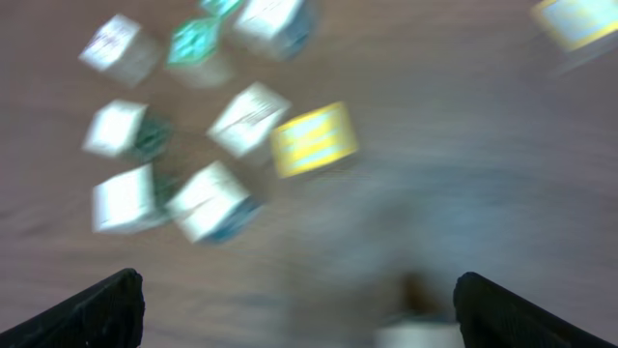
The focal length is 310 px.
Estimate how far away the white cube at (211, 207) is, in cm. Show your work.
Physical size ≈ 4.0 cm
Opposite edges: (187, 182), (235, 233)
Size in the image = √((235 − 187)² + (233 − 182)²) = 70 px
Depth = focal length × physical size ÷ size in the image = 310 × 4.0 ÷ 70 = 17.7 cm
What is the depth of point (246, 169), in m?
0.204
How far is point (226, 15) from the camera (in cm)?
19.7
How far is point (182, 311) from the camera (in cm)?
19.3
